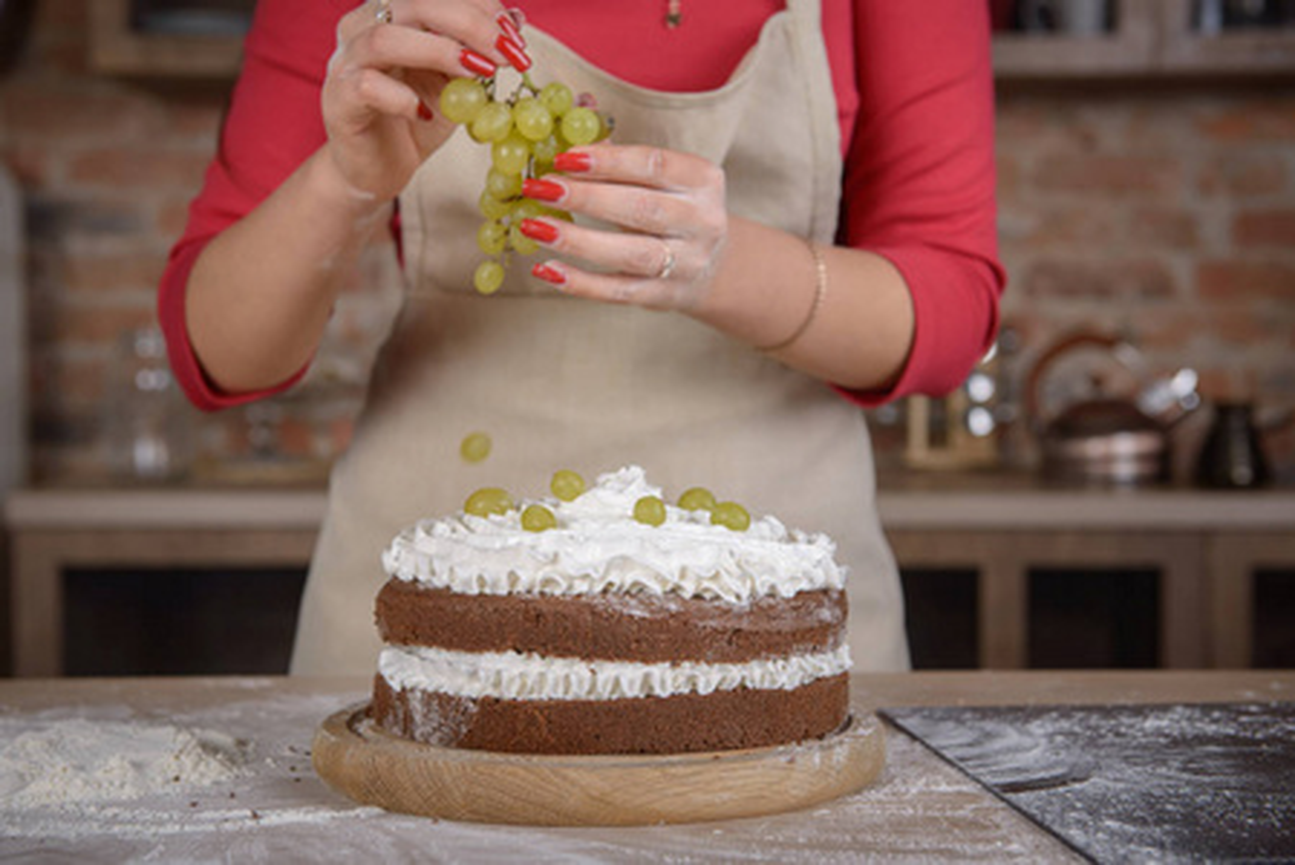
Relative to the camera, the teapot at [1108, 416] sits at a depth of 2.9m.
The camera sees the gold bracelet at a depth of 1.7m.
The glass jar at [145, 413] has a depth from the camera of 3.0m.
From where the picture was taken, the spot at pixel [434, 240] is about 1.9m away.
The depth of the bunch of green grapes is 1.4m.
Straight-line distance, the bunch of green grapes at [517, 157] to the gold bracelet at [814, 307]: 0.4m.
